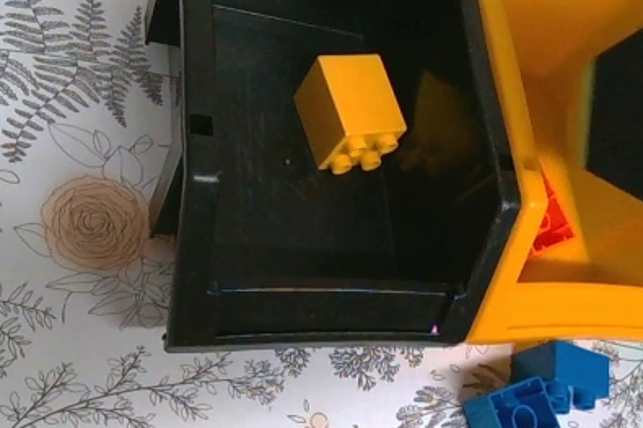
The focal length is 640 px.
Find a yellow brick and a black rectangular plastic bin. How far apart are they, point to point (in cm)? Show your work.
Yellow brick: at (347, 108), depth ≈ 26.8 cm
Black rectangular plastic bin: at (297, 253), depth ≈ 27.2 cm
Offset in the image plane ≈ 6.5 cm
Depth offset = 27.2 - 26.8 = 0.4 cm
Total distance = √(offset in the image plane² + depth offset²) = √(6.5² + 0.4²) = 6.5 cm
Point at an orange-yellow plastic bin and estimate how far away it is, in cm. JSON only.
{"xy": [560, 2], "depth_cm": 31.4}
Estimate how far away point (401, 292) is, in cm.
23.5
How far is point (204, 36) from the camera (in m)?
0.195
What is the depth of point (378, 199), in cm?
29.8
